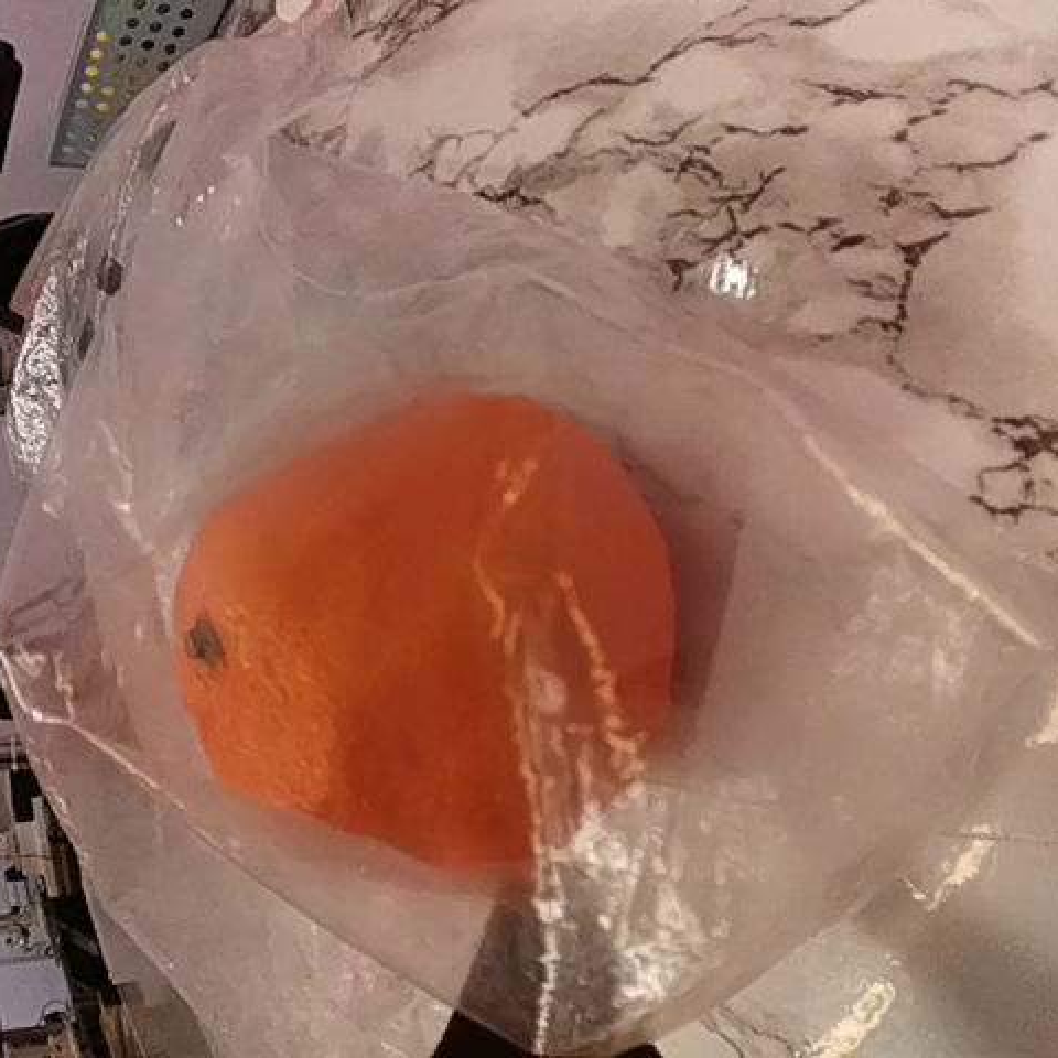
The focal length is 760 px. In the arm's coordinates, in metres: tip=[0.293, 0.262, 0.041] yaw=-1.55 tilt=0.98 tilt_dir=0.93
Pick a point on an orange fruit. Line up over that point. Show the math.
Orange fruit: pixel (424, 622)
Spot straight below the gripper: (641, 867)
Error right in the image ≈ -0.004 m
Error up in the image ≈ 0.039 m
Image right, in the arm's axes = (cos(yaw), sin(yaw)) = (cos(-1.55), sin(-1.55)) = (0.021, -1.000)
Image up, in the arm's axes = (-sin(yaw), cos(yaw)) = (1.000, 0.021)
Move = error right * image right + error up * image up = -0.004 * (0.021, -1.000) + 0.039 * (1.000, 0.021) = (0.039, 0.005) m
Target = tip + move = (0.293, 0.262) + (0.039, 0.005) = (0.332, 0.267) m
Length of the move = sqrt(0.039^2 + 0.005^2) = 0.039 m
Lined up before the move (within 0.02 m)? 0.039 >= 0.02, so no
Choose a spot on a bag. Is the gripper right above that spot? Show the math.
Bag: pixel (821, 699)
Spot straight below the gripper: (641, 867)
Error right in the image ≈ 0.025 m
Error up in the image ≈ 0.027 m
Image right, in the arm's axes = (cos(yaw), sin(yaw)) = (cos(-1.55), sin(-1.55)) = (0.021, -1.000)
Image up, in the arm's axes = (-sin(yaw), cos(yaw)) = (1.000, 0.021)
Move = error right * image right + error up * image up = 0.025 * (0.021, -1.000) + 0.027 * (1.000, 0.021) = (0.028, -0.024) m
Target = tip + move = (0.293, 0.262) + (0.028, -0.024) = (0.321, 0.238) m
Length of the move = sqrt(0.028^2 + (-0.024)^2) = 0.037 m
Lined up (within 0.02 m)? 0.037 >= 0.02, so no
